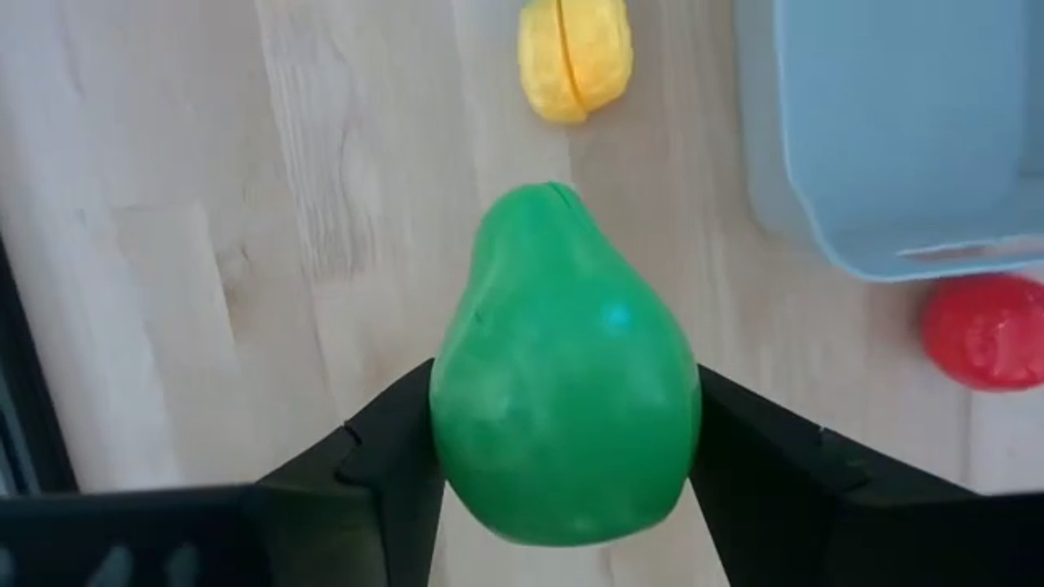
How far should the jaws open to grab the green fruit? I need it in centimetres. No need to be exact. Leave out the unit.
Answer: 4
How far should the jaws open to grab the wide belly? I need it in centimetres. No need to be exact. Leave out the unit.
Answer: 4
